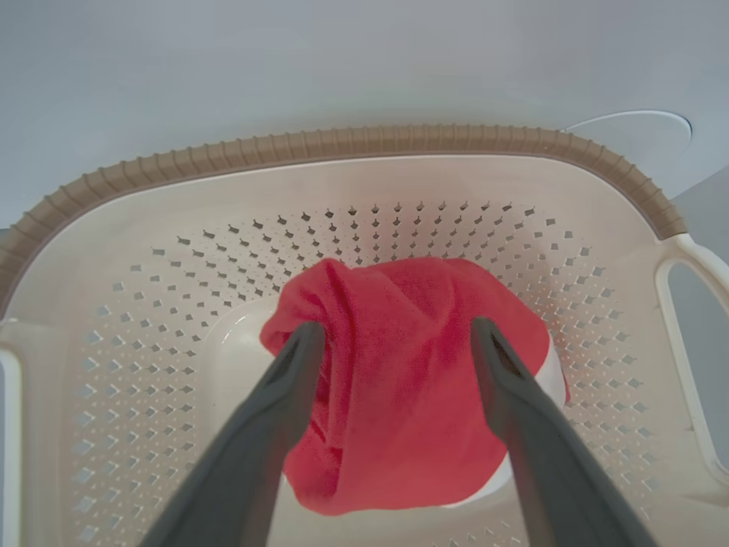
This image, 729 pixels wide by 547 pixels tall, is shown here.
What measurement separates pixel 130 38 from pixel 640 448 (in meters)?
0.238

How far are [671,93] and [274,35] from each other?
0.174m

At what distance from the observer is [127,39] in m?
0.123

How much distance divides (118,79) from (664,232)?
207 millimetres

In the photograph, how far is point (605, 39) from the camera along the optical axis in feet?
0.398

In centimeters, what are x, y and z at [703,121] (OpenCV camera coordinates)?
(18.1, -8.2, 17.0)

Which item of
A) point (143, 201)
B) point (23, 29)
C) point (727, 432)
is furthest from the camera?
point (727, 432)

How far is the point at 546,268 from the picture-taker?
0.573 feet

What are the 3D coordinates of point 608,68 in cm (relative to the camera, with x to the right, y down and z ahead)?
(10.0, -8.4, 13.5)

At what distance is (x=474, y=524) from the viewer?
0.677 feet

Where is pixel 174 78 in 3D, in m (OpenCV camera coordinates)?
(-0.070, -0.072, 0.141)

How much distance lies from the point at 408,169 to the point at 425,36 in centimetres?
5.7

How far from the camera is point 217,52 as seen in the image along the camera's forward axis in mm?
130

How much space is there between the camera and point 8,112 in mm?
155

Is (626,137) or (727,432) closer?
(626,137)

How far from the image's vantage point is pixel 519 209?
6.72 inches

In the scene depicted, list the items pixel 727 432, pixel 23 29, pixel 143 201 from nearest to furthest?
pixel 23 29 < pixel 143 201 < pixel 727 432

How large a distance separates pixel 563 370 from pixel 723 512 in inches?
3.22

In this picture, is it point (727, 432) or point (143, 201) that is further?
point (727, 432)

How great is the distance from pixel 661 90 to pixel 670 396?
13.4 cm

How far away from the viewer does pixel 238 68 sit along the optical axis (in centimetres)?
13.7

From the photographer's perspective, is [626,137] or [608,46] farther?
[626,137]

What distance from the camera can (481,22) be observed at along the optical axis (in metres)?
0.117
